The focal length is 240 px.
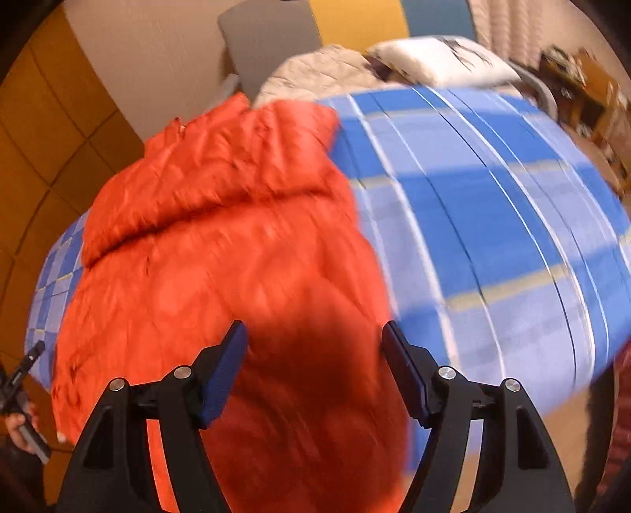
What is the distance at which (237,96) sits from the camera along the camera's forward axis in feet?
1.13

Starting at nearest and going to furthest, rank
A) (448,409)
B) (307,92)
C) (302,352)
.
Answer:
(448,409), (302,352), (307,92)

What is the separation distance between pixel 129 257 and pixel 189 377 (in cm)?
26.6

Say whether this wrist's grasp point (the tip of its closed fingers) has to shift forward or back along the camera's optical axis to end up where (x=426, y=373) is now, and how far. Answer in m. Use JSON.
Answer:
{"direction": "back", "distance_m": 0.054}

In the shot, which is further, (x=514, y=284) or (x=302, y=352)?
(x=514, y=284)

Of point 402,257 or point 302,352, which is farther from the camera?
point 402,257

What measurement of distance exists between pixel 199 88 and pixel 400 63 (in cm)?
112.6

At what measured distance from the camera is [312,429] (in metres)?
0.12

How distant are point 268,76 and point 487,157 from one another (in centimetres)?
92.2

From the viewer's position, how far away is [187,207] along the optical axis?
0.755 feet

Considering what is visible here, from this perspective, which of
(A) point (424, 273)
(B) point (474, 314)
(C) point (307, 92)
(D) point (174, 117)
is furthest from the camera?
(D) point (174, 117)

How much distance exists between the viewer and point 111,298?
0.718ft

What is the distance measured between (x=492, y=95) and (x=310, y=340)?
61.8 cm

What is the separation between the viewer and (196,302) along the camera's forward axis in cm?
18.4

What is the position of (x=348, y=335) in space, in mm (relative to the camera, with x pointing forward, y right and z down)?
(140, 19, 41)

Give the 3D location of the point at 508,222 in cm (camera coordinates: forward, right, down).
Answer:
(20.1, 20.7, -4.6)

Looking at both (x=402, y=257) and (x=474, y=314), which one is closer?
(x=474, y=314)

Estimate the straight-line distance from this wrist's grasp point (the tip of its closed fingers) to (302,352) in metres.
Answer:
0.03

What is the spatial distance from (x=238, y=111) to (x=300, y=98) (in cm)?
39.8

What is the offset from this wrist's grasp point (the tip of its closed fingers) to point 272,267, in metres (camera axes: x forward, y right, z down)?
(0.051, -0.034, -0.034)

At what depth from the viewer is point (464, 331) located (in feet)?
0.55

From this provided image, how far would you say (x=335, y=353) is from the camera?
13.8 cm

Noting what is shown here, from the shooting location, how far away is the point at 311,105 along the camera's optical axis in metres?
0.27

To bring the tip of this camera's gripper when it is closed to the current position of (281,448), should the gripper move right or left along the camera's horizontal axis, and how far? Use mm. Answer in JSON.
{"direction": "left", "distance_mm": 23}

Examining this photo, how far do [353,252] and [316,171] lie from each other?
100 mm

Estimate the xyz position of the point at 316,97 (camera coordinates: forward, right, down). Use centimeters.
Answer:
(63.5, 0.1, -52.2)

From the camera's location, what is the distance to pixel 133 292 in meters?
0.21
